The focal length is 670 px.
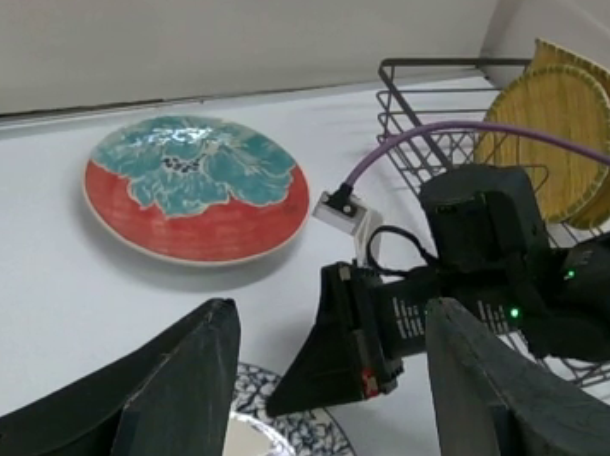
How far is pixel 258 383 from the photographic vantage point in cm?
52.3

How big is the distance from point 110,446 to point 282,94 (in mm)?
794

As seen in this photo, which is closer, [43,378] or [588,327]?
[588,327]

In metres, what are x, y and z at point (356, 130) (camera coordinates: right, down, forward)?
(0.064, -0.119, 0.821)

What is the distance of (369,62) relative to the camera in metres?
0.926

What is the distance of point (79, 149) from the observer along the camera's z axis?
0.691 meters

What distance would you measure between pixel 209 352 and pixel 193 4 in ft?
2.221

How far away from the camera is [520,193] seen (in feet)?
1.348

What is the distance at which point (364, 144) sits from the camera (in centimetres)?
80.3

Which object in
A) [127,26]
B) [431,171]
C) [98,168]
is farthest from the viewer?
[431,171]

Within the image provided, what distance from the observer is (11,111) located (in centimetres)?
71.8

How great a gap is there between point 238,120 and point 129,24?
15.6 centimetres

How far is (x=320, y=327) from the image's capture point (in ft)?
1.593

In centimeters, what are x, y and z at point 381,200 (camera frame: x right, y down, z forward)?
(8.5, -3.0, 73.4)

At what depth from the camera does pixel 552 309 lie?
41.7 centimetres

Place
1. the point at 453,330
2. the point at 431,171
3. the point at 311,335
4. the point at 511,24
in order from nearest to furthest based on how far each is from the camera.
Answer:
the point at 453,330 → the point at 311,335 → the point at 431,171 → the point at 511,24

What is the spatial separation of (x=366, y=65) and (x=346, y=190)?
474 millimetres

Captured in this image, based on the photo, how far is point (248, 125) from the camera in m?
0.782

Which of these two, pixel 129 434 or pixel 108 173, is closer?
pixel 129 434

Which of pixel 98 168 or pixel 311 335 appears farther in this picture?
pixel 98 168

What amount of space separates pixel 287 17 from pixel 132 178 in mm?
294

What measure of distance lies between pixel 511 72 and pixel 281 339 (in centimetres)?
65.0

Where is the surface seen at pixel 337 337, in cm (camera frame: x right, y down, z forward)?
(2.4, 7.8, 47.8)
